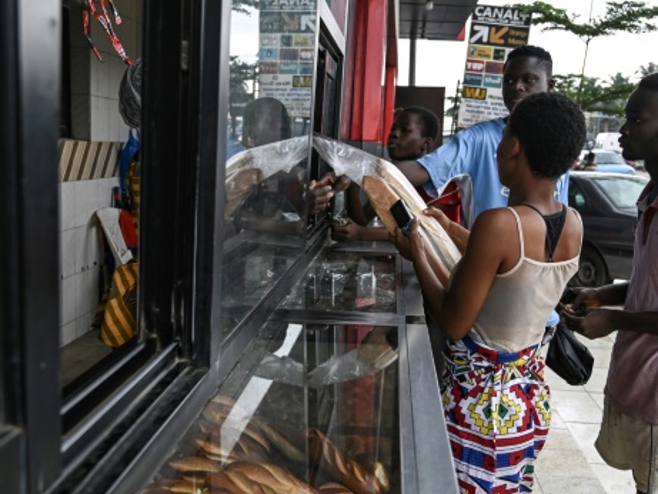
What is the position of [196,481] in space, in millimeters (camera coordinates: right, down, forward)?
(-238, 423, 1346)

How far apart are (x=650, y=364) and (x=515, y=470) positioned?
629 mm

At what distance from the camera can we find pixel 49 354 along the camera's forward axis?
962 millimetres

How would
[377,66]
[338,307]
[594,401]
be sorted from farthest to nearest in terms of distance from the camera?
1. [377,66]
2. [594,401]
3. [338,307]

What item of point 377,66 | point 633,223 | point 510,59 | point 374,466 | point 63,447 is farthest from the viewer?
point 633,223

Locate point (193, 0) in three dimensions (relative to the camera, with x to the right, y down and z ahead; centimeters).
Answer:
(-29, -52, 162)

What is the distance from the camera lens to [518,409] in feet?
7.64

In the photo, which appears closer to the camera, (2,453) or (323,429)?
(2,453)

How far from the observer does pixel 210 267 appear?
1.69m

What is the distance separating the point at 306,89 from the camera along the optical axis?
3.40 m

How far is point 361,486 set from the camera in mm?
1452

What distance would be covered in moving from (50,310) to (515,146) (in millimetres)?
1561

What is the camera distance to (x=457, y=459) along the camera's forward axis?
2350 millimetres

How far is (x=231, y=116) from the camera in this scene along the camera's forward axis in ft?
6.41

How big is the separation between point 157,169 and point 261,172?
91cm

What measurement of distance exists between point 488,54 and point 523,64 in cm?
588

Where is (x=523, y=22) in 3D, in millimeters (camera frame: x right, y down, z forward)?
(2333, -2696, 9006)

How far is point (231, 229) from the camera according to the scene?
202 centimetres

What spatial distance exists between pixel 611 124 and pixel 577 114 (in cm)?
4158

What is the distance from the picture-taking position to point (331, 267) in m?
3.65

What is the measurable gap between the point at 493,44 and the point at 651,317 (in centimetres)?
705

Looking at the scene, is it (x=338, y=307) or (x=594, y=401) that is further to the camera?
(x=594, y=401)

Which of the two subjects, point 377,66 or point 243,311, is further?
point 377,66
